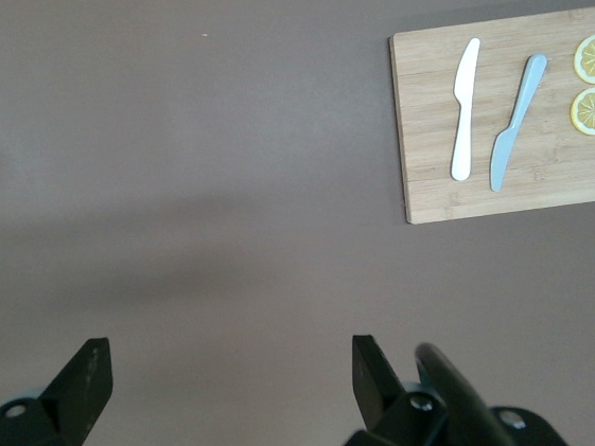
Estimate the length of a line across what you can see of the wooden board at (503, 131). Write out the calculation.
Real size ≈ 23.7 cm
Opposite edges: (489, 21), (513, 210)
Apparent size = √((513 − 489)² + (210 − 21)²) = 191 px
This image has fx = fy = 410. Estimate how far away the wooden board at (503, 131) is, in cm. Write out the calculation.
Depth = focal length × real size / apparent size = 410 × 23.7 / 191 = 50.9 cm
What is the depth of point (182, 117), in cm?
51.9
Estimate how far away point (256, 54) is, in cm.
51.2
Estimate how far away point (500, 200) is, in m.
0.518
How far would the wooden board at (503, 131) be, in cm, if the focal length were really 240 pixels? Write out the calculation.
Depth = focal length × real size / apparent size = 240 × 23.7 / 191 = 29.8 cm
